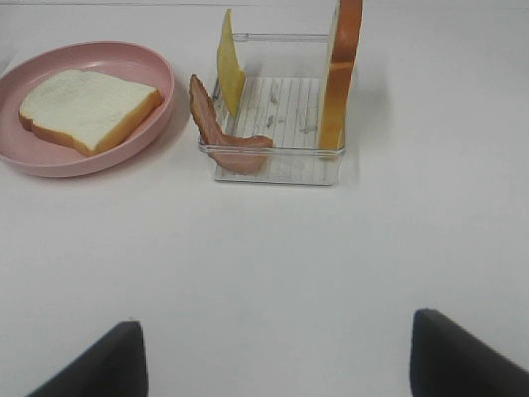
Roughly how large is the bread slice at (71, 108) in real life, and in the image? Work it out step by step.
Physical span: about 13.0 cm
Endpoints: (25, 96), (137, 125)
Apparent span = sqrt((137 - 25)^2 + (125 - 96)^2) = 116 px
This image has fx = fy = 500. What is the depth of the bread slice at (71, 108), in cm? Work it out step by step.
Distance from the camera = focal length * physical span / apparent span = 500 * 13.0 / 116 = 56.0 cm
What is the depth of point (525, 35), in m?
0.61
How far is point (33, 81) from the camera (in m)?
0.57
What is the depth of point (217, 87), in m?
0.51
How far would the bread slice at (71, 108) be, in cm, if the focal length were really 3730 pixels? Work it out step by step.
Distance from the camera = focal length * physical span / apparent span = 3730 * 13.0 / 116 = 418.0 cm
